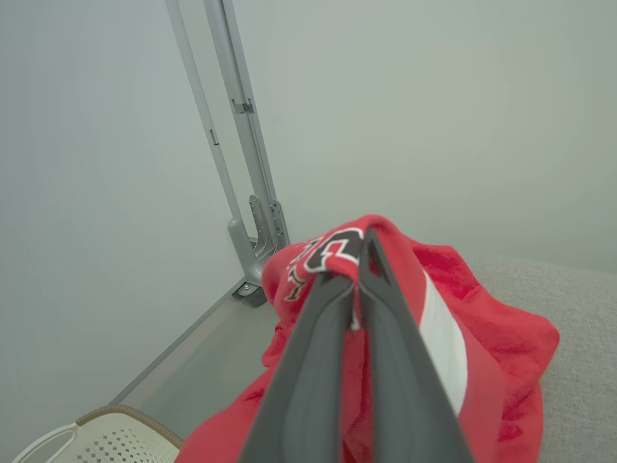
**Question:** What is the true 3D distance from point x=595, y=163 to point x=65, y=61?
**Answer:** 0.840 metres or so.

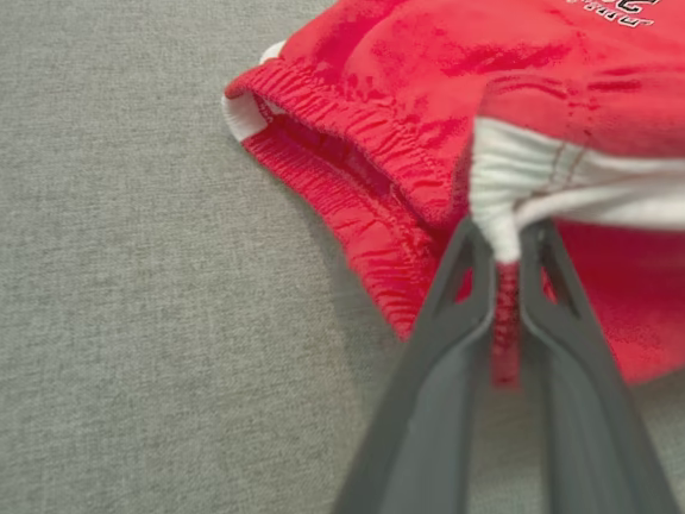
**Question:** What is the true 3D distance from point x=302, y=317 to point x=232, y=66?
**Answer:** 0.126 metres or so.

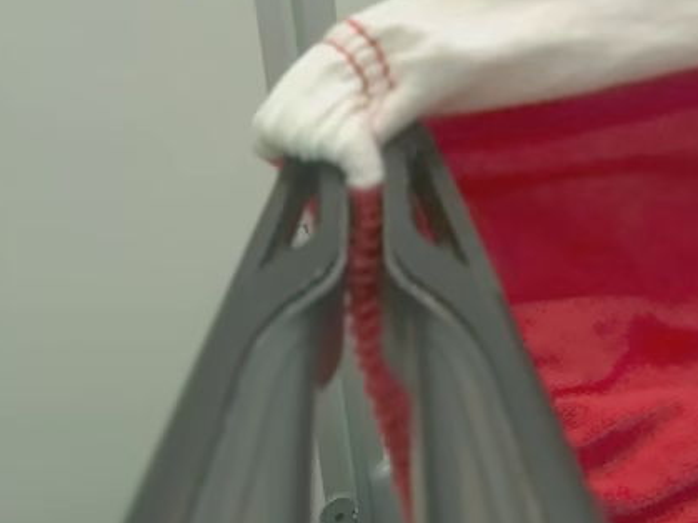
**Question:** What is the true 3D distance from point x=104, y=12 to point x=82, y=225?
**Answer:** 0.166 metres or so.

